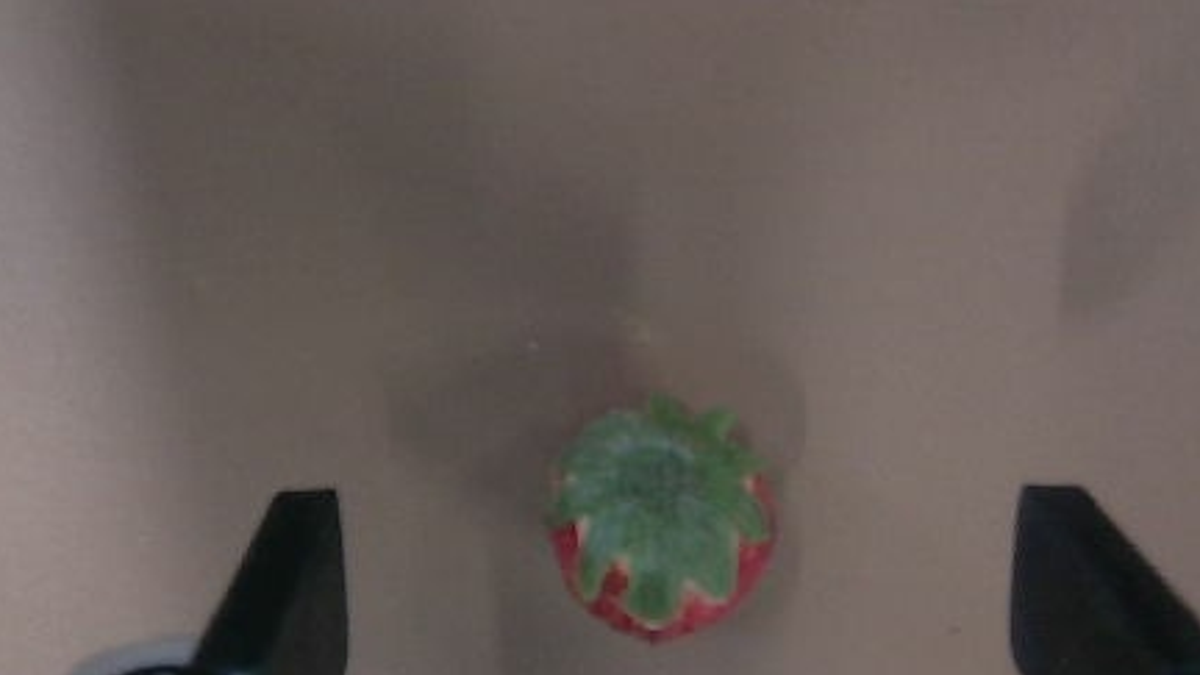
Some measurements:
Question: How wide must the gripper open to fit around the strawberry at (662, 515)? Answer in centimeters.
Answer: My estimate is 3.0 cm.

